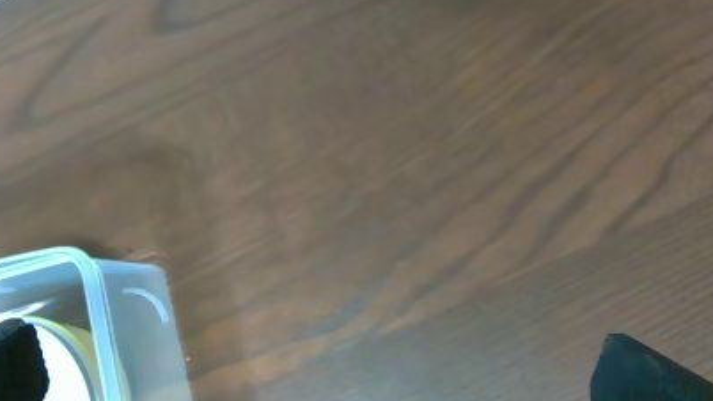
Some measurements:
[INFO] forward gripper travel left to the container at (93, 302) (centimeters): 15.9
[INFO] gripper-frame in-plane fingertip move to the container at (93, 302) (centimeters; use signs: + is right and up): -11.0, -11.0
